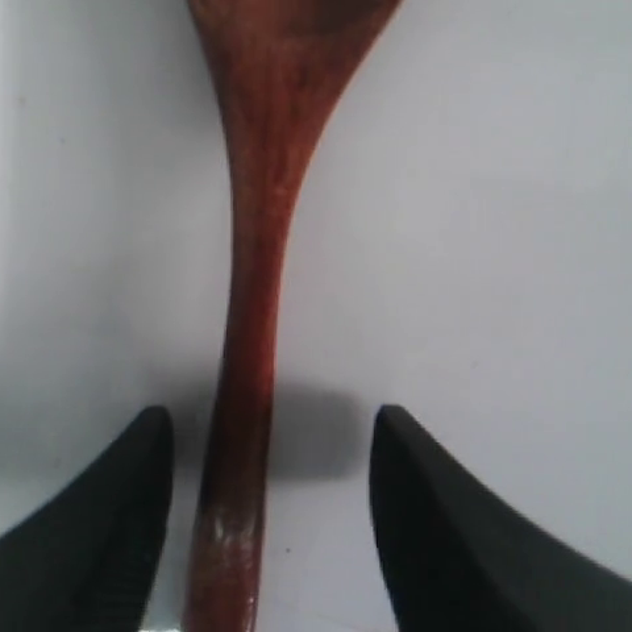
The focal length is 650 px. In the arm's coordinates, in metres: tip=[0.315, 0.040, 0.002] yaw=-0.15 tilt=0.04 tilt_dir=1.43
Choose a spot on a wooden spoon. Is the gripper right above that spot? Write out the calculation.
Wooden spoon: pixel (285, 58)
Spot straight below the gripper: (275, 460)
Offset right in the picture ≈ 0.000 m
Offset up in the picture ≈ 0.070 m
Picture right, in the arm's axes = (cos(yaw), sin(yaw)) = (cos(-0.15), sin(-0.15)) = (0.989, -0.149)
Picture up, in the arm's axes = (-sin(yaw), cos(yaw)) = (0.149, 0.989)
Move = offset right · picture right + offset up · picture up = 0.000 · (0.989, -0.149) + 0.070 · (0.149, 0.989) = (0.010, 0.069) m
Goal = tip + move = (0.315, 0.040) + (0.010, 0.069) = (0.325, 0.109) m
Length of the move = √(0.010² + 0.069²) = 0.070 m
Lined up (within 0.02 m)? 0.070 ≥ 0.02, so no
